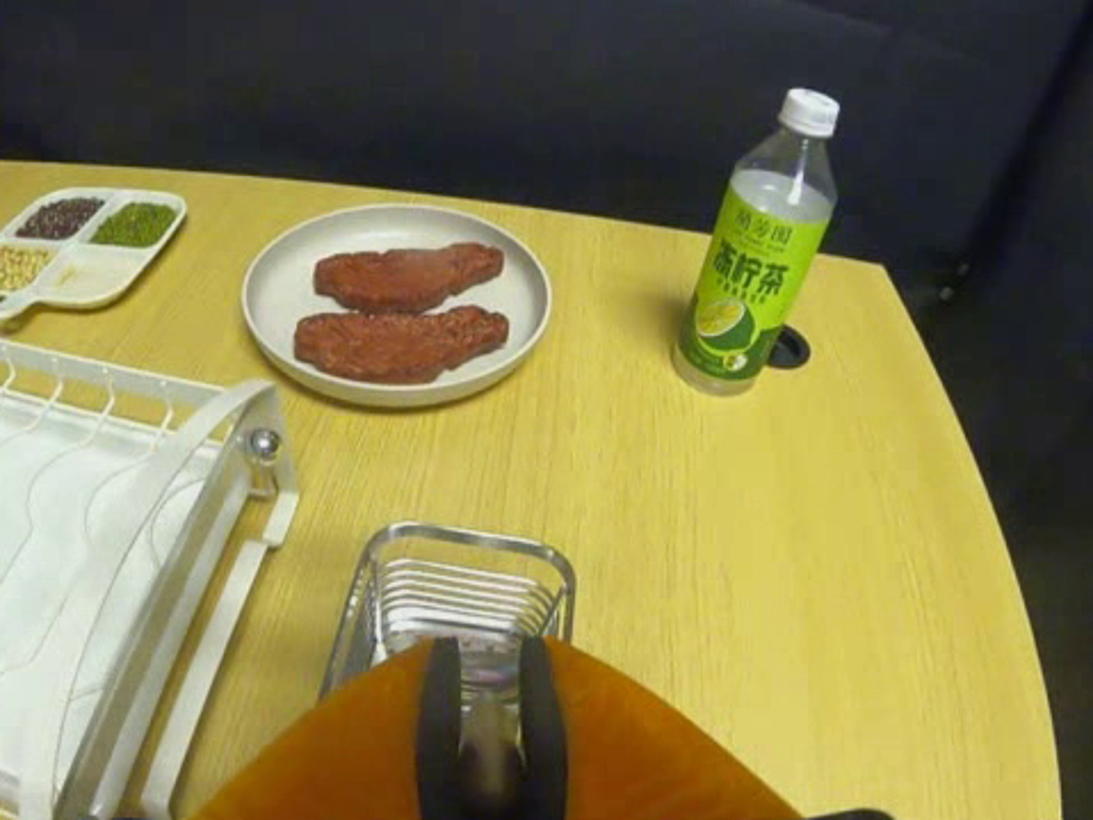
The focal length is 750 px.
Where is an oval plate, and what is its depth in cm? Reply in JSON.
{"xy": [281, 298], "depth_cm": 47.7}
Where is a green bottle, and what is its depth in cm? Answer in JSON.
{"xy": [779, 202], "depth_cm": 36.4}
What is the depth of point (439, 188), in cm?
70.3
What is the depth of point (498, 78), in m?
0.621
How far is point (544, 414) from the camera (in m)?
0.425
